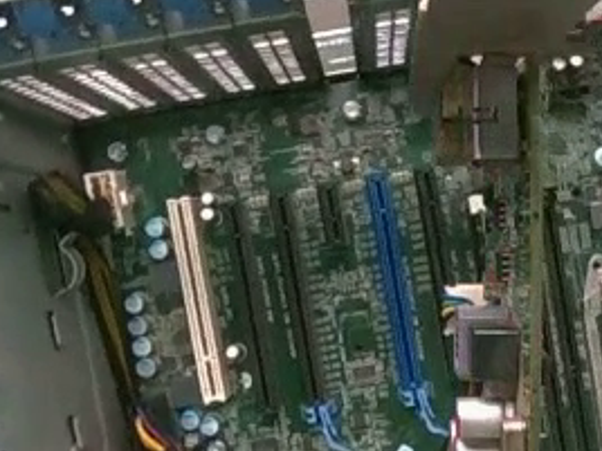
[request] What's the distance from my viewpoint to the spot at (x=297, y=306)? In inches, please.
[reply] 14.5 inches
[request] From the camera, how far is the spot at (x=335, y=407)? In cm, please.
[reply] 37.2 centimeters
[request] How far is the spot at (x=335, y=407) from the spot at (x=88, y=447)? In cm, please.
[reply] 10.1 centimeters
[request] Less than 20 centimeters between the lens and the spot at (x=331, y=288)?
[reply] no
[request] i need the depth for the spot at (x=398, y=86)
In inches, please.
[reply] 14.8 inches
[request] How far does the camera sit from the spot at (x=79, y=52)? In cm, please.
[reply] 27.9 centimeters
